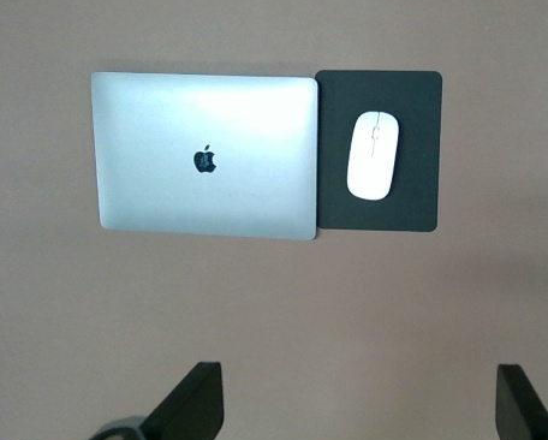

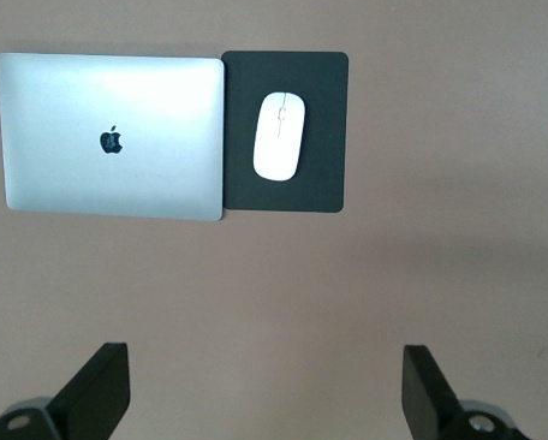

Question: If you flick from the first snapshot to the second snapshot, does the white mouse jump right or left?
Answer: left

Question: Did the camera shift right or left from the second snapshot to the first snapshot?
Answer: left

